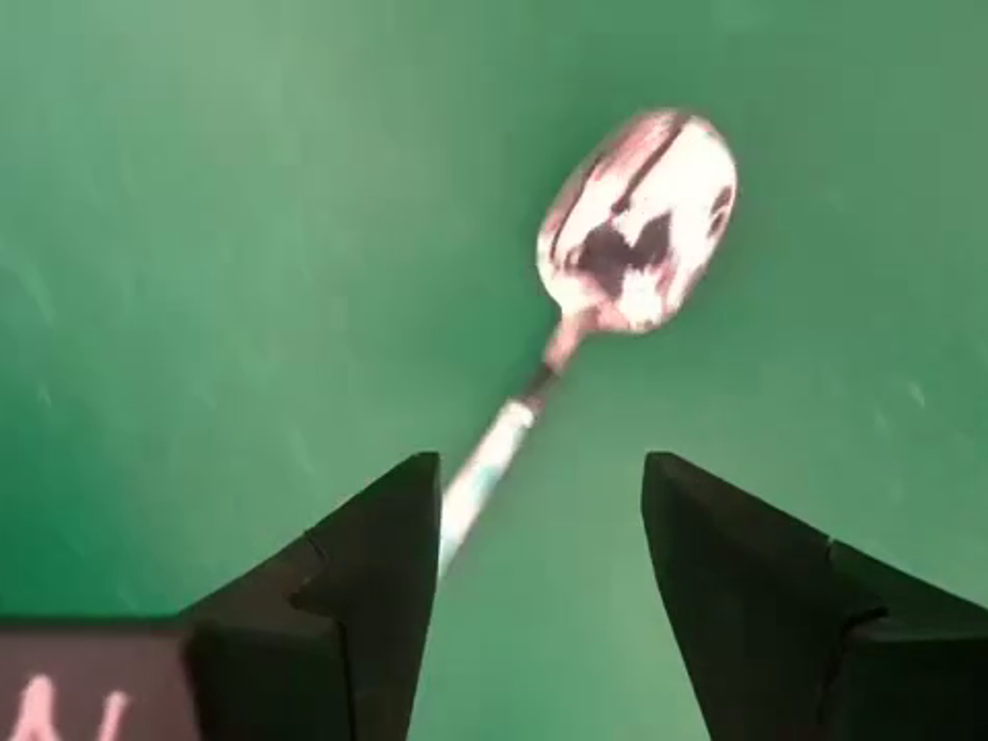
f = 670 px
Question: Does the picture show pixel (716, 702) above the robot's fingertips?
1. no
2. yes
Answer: 1.

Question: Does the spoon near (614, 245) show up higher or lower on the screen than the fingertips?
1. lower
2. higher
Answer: 2.

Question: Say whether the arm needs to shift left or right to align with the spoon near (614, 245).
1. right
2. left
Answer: 1.

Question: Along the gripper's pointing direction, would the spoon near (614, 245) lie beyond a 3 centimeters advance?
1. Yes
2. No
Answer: 1.

